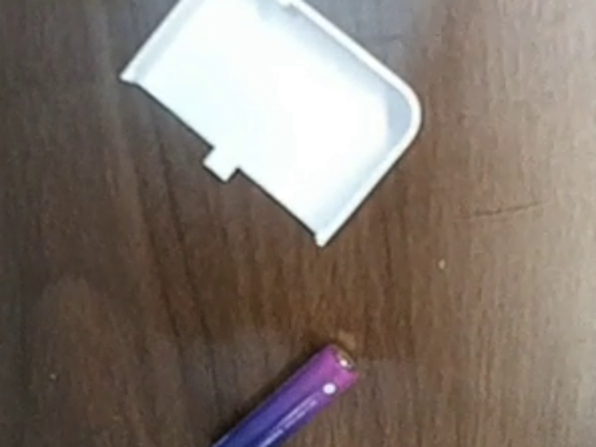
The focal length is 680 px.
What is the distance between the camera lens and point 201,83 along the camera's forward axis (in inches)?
5.68

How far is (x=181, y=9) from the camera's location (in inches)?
5.35

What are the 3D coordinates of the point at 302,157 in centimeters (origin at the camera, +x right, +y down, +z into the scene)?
(0.1, -1.4, 14.6)

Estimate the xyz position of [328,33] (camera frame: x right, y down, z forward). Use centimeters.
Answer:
(0.7, -4.0, 13.9)

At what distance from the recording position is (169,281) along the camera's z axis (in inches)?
6.10

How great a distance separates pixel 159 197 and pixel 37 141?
3.3 centimetres

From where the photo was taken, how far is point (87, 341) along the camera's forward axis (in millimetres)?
160

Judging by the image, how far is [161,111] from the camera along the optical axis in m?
0.148

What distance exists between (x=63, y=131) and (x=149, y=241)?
33 mm

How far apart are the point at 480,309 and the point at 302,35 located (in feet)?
0.241

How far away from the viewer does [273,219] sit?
151 mm

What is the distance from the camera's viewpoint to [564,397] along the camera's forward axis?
152mm

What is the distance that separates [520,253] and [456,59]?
0.046 metres

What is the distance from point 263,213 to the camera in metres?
0.151

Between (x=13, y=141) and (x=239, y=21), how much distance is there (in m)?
0.063

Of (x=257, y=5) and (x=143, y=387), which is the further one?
(x=143, y=387)

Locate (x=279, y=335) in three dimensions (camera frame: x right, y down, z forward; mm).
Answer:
(-4, 26, 155)

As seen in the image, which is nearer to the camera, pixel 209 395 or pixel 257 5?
pixel 257 5

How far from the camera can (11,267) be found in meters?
0.158
